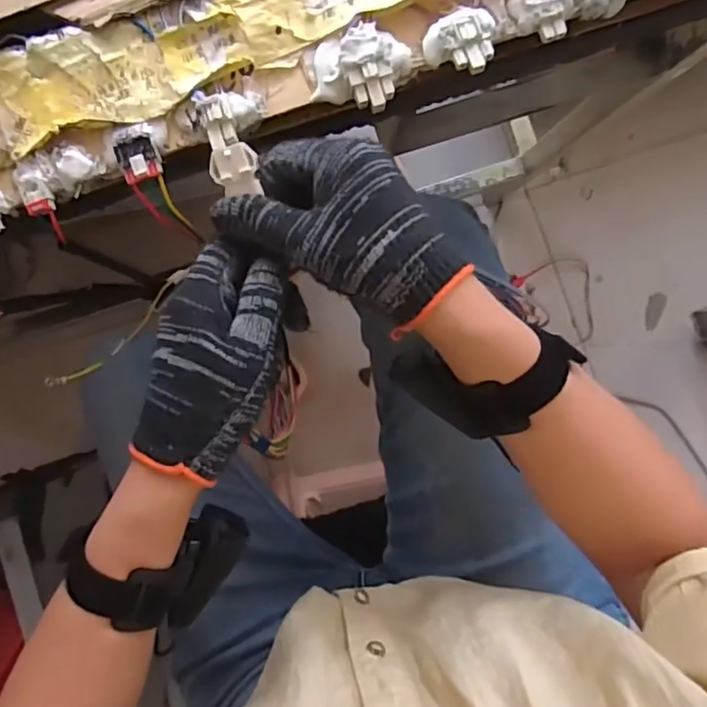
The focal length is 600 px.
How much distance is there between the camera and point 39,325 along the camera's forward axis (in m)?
0.899

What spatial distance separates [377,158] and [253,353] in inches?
4.61

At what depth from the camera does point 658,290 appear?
110.6cm

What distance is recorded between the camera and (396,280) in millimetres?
289

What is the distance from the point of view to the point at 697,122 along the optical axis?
1.073 m

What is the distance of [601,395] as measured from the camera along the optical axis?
0.337 metres

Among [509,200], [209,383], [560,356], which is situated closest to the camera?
[209,383]

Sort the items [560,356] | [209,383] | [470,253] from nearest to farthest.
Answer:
[209,383] → [560,356] → [470,253]

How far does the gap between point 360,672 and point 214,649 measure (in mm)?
250

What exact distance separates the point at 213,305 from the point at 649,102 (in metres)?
0.996

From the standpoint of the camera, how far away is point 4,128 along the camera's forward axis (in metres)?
0.309

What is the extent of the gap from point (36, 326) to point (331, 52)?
30.30 inches

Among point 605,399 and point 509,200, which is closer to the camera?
point 605,399

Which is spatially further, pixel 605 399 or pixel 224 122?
pixel 605 399

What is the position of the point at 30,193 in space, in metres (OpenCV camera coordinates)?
(-0.179, -0.090, 0.308)

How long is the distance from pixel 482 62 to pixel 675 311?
0.944 meters

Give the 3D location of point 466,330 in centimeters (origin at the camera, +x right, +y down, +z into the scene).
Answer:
(5.4, -1.4, 31.0)

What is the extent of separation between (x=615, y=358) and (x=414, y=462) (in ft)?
2.418

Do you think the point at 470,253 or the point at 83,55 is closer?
the point at 83,55

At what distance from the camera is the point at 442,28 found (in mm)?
309

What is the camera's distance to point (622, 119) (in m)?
1.042

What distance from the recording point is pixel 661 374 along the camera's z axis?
1114 mm

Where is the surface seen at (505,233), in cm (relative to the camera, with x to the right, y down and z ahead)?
(26.7, -22.6, 110.6)
